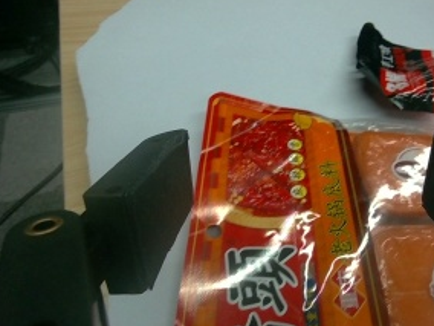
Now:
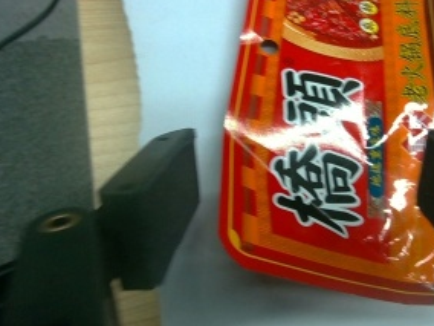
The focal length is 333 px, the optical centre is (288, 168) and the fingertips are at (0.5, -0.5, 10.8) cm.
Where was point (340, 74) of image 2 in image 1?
[275, 243]
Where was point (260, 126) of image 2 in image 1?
[206, 311]
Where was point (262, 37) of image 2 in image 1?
[207, 224]
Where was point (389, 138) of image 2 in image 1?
[322, 297]
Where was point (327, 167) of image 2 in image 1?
out of view
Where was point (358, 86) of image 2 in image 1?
[292, 251]
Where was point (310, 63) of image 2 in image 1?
[249, 239]
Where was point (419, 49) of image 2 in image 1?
[342, 205]
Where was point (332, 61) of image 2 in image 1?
[268, 233]
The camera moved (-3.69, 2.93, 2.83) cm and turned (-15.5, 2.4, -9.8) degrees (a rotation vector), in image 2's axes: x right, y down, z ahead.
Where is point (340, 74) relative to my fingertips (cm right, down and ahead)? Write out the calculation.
In image 1: (275, 243)
Lens distortion: small
Corrected for the turn = (275, 243) rotated by (15.5, -2.4, 9.8) degrees = (257, 148)
Disparity in x = 257 - 340 = -83 px
Pixels from centre = 257 - 288 = -31 px
Depth = (focal length * move right - pixels from centre * move ahead) / disparity = (333 * (-3.69) - (-31) * 2.83) / (-83) = (-1228.77 - (-87.73)) / (-83) = -1141.04 / (-83) = 13.7 cm
Right of the camera = (x - centre x) * depth / focal length = (340 - 288) * 13.7 / 333 = 2.1 cm
Down from the camera = (y - centre y) * depth / focal length = (74 - 168) * 13.7 / 333 = -3.9 cm
From the fingertips = (right, down, depth) - fingertips = (2.1, -3.9, 13.7) - (0.5, -0.5, 10.8) = (1.6, -3.4, 2.9) cm
Is that point where the fingertips would close? no
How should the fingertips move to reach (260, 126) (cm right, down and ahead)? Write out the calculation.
In image 1: (206, 311)
Lens distortion: small
Corrected for the turn = (206, 311) rotated by (15.5, -2.4, 9.8) degrees = (183, 199)
Disparity in x = 183 - 260 = -77 px
Pixels from centre = 183 - 288 = -105 px
Depth = (focal length * move right - pixels from centre * move ahead) / disparity = (333 * (-3.69) - (-105) * 2.83) / (-77) = (-1228.77 - (-297.15)) / (-77) = -931.62 / (-77) = 12.1 cm
Right of the camera = (x - centre x) * depth / focal length = (260 - 288) * 12.1 / 333 = -1.0 cm
Down from the camera = (y - centre y) * depth / focal length = (126 - 168) * 12.1 / 333 = -1.5 cm
From the fingertips = (right, down, depth) - fingertips = (-1.0, -1.5, 12.1) - (0.5, -0.5, 10.8) = (-1.5, -1.0, 1.3) cm
Is that point where the fingertips would close? no
